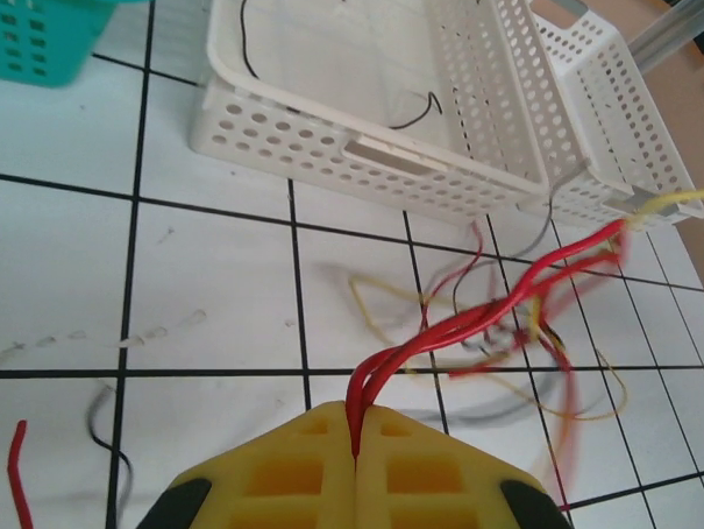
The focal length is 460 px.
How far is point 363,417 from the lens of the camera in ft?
0.28

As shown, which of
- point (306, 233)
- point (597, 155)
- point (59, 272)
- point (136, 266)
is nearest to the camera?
point (59, 272)

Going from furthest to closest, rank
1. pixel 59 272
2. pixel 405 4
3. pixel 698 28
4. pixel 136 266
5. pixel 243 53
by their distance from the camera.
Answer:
pixel 698 28 → pixel 405 4 → pixel 243 53 → pixel 136 266 → pixel 59 272

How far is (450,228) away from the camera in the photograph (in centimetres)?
39.4

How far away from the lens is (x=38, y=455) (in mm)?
194

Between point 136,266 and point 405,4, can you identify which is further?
point 405,4

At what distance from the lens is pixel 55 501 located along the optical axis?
190mm

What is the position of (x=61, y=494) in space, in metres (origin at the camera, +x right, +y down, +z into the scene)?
(-0.124, 0.098, 0.192)

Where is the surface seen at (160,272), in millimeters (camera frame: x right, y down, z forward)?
(-106, 4, 252)

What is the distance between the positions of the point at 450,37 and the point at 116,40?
1.069ft

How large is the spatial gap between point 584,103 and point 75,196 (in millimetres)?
625

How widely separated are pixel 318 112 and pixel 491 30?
0.27m

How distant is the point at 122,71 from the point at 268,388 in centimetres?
22.1

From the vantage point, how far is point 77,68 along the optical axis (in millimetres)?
248

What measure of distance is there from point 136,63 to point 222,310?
17.7 cm

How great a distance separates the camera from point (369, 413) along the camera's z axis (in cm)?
8.7

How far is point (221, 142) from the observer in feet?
0.93

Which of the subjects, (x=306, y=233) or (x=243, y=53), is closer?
(x=306, y=233)

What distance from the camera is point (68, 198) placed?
9.54 inches

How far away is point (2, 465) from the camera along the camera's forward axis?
18.6 cm

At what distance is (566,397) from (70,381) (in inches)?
14.10

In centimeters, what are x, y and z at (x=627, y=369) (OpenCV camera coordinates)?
(26.6, 10.2, 44.5)
